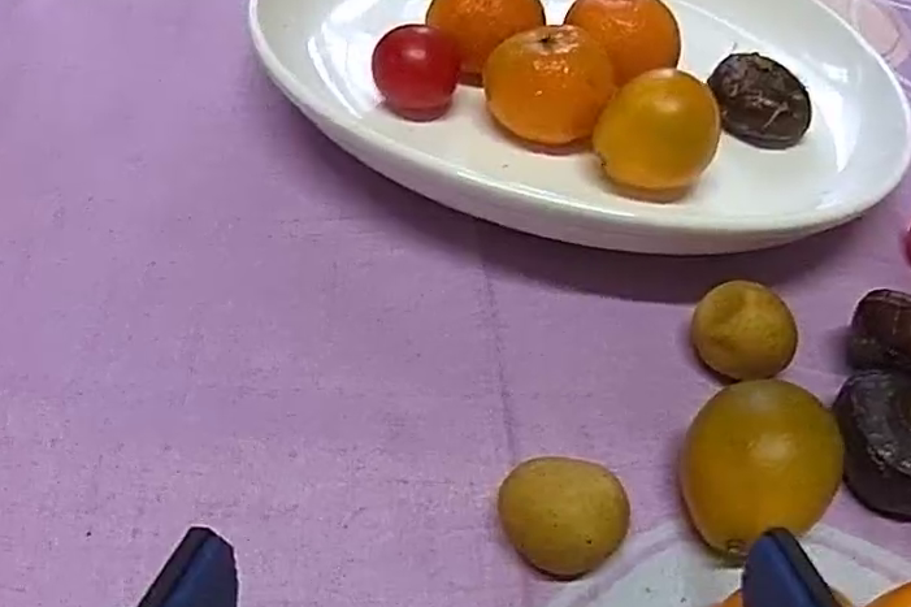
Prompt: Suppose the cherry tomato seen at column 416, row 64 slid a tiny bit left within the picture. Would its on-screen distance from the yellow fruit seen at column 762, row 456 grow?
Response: yes

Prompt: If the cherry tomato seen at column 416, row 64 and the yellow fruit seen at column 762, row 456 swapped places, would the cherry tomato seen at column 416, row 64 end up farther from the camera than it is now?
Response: no

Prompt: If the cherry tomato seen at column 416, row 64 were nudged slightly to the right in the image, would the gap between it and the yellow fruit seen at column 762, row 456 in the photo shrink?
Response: yes

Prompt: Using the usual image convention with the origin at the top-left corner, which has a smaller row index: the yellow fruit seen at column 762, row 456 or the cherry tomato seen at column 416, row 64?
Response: the cherry tomato

